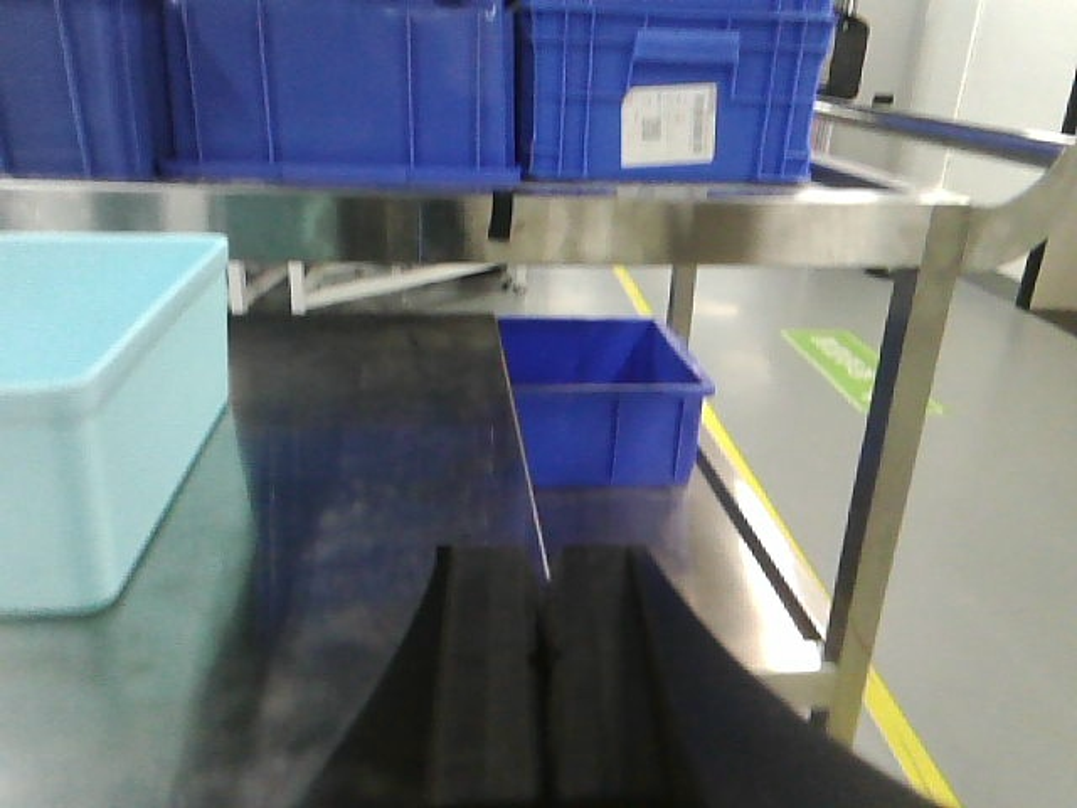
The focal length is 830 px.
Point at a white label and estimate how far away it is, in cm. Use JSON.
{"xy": [668, 122], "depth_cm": 82.6}
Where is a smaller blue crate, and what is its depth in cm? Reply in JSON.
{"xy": [606, 404], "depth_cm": 117.2}
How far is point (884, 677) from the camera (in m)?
1.305
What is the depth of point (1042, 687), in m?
1.300
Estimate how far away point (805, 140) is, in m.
0.835
